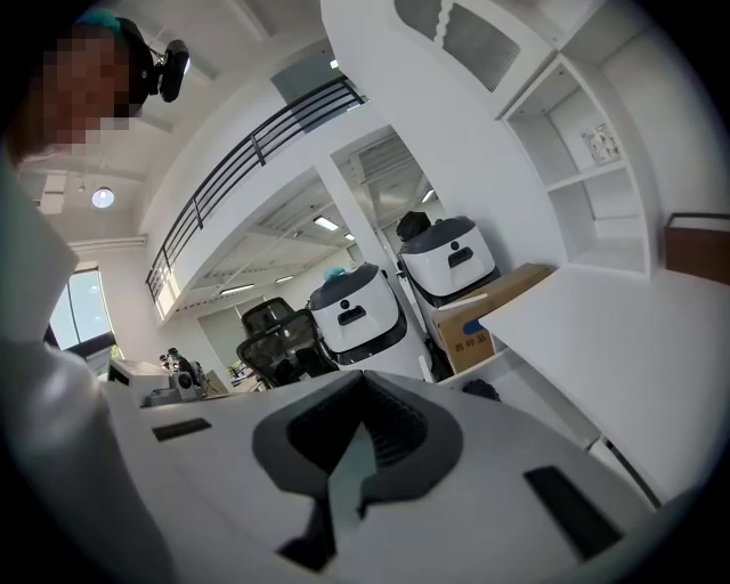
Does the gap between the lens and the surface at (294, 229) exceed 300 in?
No

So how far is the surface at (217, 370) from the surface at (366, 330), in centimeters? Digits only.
523.9

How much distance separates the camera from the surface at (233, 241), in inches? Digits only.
82.7

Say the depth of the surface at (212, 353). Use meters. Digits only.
3.656

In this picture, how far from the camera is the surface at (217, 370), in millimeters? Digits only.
3580

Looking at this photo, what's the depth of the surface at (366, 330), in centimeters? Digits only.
97.0

